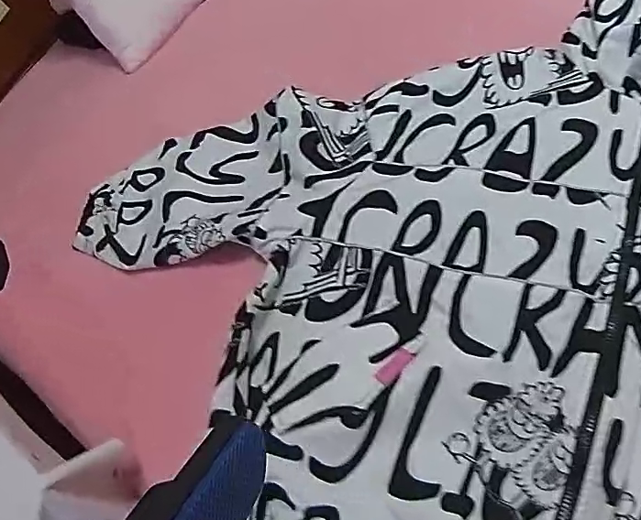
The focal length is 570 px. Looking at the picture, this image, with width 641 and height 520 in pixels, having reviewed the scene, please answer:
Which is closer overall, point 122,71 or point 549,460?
point 549,460

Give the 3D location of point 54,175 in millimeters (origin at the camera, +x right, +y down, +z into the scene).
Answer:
(-496, -147, 938)

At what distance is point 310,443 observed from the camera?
47.2 centimetres

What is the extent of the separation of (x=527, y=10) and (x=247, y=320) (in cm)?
53.7

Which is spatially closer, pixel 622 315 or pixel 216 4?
pixel 622 315

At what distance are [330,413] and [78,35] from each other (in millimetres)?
1179

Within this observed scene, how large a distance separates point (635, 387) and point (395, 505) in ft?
0.701

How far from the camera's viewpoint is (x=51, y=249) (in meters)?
0.820

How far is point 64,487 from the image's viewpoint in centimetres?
45.1

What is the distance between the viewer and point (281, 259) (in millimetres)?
588

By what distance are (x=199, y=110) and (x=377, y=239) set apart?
42.7cm

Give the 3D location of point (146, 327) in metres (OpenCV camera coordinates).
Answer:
(-0.211, 0.077, 0.644)

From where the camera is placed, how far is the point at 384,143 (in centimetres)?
62.1

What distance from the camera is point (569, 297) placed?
444 mm

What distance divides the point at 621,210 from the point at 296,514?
401 millimetres

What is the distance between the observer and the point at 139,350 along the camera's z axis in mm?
632

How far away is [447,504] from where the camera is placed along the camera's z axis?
0.399m

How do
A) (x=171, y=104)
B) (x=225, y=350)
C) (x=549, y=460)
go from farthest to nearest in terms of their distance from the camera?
(x=171, y=104) > (x=225, y=350) > (x=549, y=460)

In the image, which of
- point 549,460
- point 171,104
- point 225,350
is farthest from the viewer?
point 171,104

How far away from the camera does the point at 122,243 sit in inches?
28.61

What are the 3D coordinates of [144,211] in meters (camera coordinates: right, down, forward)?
(-0.240, -0.064, 0.730)

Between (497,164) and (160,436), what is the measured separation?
451mm

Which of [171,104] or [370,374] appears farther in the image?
[171,104]
